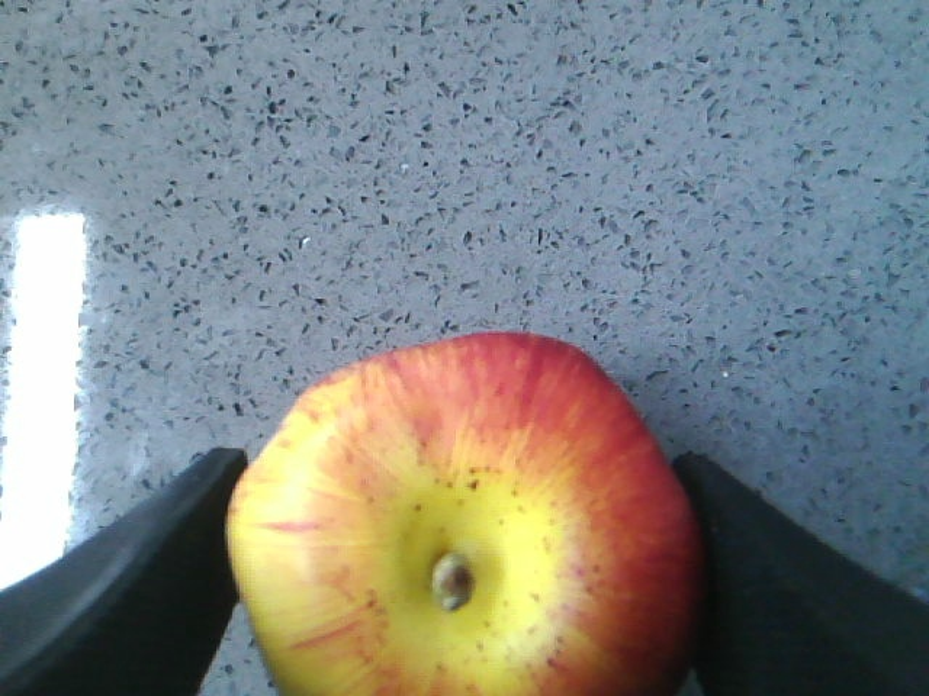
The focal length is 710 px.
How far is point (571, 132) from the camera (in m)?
0.167
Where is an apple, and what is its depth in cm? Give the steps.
Position in the image: (462, 518)
Edge pixels: (228, 514), (691, 514)
Size in pixels = 691 − 228 = 463 px
Actual size ≈ 6.3 cm
Distance = focal length × actual size ÷ size in pixels = 710 × 6.3 ÷ 463 = 9.7 cm
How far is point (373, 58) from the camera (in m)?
0.168
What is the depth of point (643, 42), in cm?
17.1
